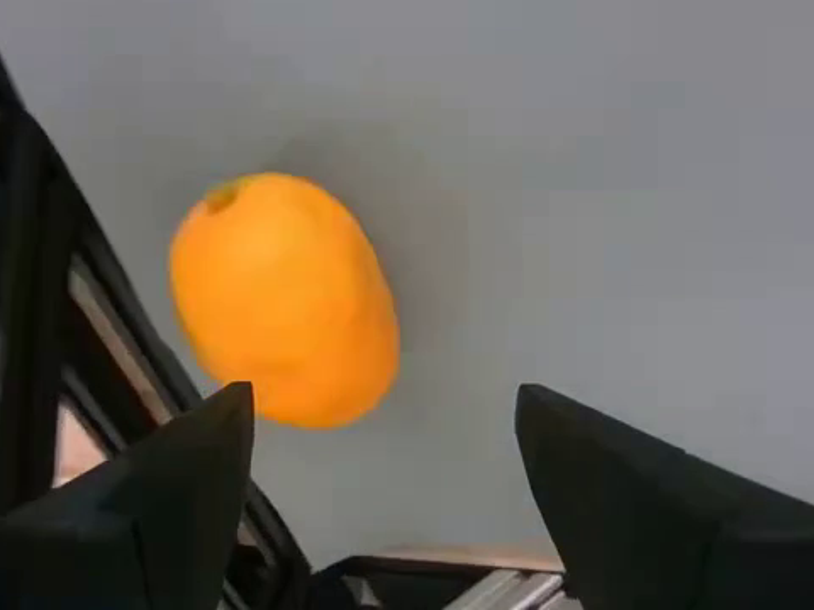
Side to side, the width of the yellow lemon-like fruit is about 0.052 metres.
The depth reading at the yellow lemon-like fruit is 0.128 metres.
